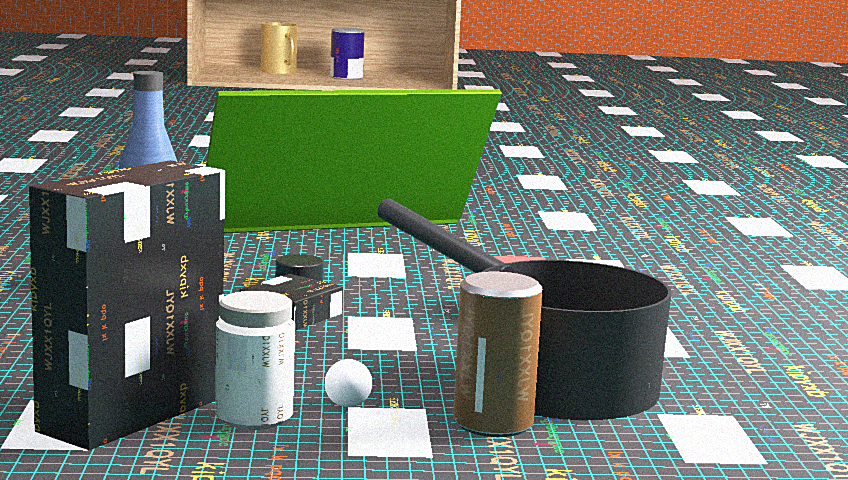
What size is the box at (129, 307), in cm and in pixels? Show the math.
True size ≈ 20.8 cm
Edge pixels: (126, 168), (132, 433)
Apparent size = √((132 - 126)² + (433 - 168)²) = 265 px
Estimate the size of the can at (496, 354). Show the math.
True size ≈ 13.1 cm
Edge pixels: (493, 436), (501, 272)
Apparent size = √((501 - 493)² + (436 - 272)²) = 164 px
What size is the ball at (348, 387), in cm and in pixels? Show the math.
True size ≈ 3.9 cm
Edge pixels: (348, 359), (348, 406)
Apparent size = 406 - 359 = 47 px
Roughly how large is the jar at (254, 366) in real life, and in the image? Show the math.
True size ≈ 11.0 cm
Edge pixels: (254, 429), (256, 291)
Apparent size = √((256 - 254)² + (429 - 291)²) = 138 px
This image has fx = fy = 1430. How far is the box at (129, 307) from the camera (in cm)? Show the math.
Depth = focal length · true size / apparent size = 1430 · 20.8 / 265 = 112.2 cm
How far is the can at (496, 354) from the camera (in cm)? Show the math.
Depth = focal length · true size / apparent size = 1430 · 13.1 / 164 = 114.2 cm
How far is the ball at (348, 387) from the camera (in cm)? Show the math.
Depth = focal length · true size / apparent size = 1430 · 3.9 / 47 = 118.7 cm
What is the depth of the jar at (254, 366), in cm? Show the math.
Depth = focal length · true size / apparent size = 1430 · 11.0 / 138 = 114.0 cm
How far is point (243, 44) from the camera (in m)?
3.334
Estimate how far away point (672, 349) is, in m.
1.394
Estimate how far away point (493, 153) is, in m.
2.410
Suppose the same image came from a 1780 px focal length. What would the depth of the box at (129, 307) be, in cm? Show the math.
Depth = focal length · true size / apparent size = 1780 · 20.8 / 265 = 139.7 cm
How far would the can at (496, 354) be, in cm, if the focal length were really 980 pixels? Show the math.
Depth = focal length · true size / apparent size = 980 · 13.1 / 164 = 78.3 cm
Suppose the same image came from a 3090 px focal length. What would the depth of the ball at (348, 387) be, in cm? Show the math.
Depth = focal length · true size / apparent size = 3090 · 3.9 / 47 = 256.4 cm
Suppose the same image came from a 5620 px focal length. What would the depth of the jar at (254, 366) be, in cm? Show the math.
Depth = focal length · true size / apparent size = 5620 · 11.0 / 138 = 448.0 cm
